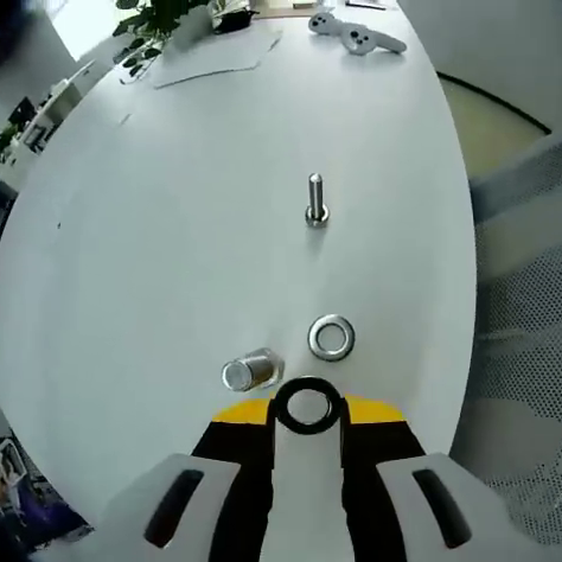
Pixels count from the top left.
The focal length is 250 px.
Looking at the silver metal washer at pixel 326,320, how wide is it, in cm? 3.7 cm
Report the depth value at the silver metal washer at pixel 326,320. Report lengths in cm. 20.2 cm
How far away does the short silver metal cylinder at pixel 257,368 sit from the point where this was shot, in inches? 5.8 in
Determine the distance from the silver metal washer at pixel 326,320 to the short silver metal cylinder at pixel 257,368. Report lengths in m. 0.076 m
